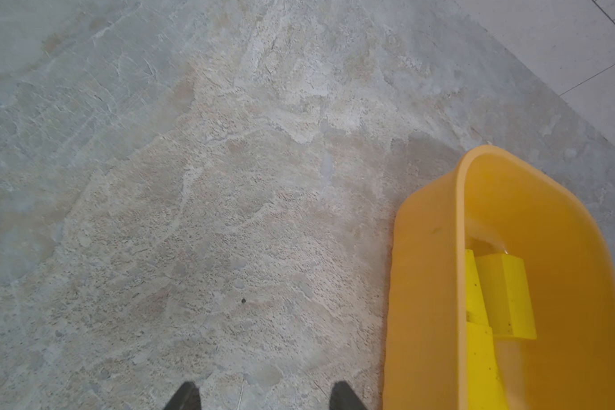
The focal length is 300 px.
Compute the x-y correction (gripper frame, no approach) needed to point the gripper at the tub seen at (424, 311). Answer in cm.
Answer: 9.2 cm to the right / 3.5 cm down
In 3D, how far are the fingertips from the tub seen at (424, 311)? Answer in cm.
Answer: 12.2 cm
